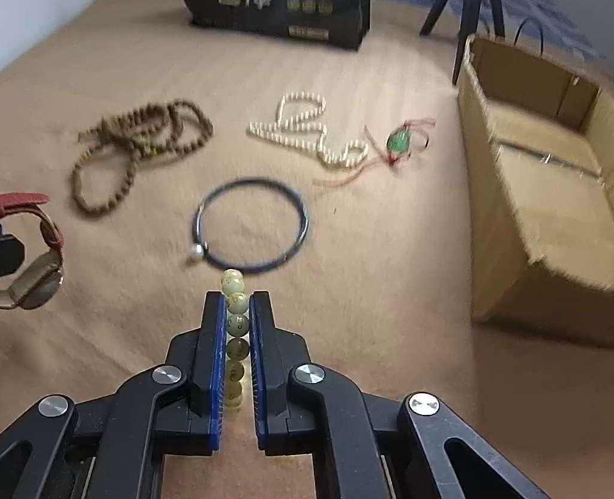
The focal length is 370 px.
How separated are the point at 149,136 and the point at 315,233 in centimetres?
15.5

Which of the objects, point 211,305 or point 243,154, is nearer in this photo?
point 211,305

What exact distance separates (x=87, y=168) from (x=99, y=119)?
0.067m

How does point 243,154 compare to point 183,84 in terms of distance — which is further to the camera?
point 183,84

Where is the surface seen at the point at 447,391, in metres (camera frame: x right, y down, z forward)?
(0.074, 0.073, 0.171)

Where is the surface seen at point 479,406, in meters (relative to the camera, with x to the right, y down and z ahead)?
(0.093, 0.083, 0.166)

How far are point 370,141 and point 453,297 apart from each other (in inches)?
5.32

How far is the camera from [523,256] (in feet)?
0.463

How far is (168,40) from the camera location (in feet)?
1.222

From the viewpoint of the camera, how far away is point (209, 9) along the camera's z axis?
1.227 feet

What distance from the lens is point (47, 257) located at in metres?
0.142

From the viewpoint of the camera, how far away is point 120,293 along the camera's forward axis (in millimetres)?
190

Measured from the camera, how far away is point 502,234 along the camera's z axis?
0.162 meters

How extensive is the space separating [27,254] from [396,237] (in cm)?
24.3

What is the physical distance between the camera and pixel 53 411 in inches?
2.26

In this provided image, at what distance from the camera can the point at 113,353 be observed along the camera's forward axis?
0.558 feet

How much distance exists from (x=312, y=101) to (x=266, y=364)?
264mm

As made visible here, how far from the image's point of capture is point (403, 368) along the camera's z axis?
178 millimetres

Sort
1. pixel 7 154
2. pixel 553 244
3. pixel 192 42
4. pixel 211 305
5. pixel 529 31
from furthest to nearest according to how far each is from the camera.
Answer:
pixel 529 31, pixel 192 42, pixel 7 154, pixel 553 244, pixel 211 305

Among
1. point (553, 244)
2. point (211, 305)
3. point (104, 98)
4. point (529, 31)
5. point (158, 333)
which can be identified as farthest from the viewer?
point (529, 31)

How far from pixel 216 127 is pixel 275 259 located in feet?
0.434

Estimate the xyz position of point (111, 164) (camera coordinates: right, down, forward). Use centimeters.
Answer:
(-14.7, -6.3, 24.6)

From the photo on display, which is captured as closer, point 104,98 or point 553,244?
point 553,244
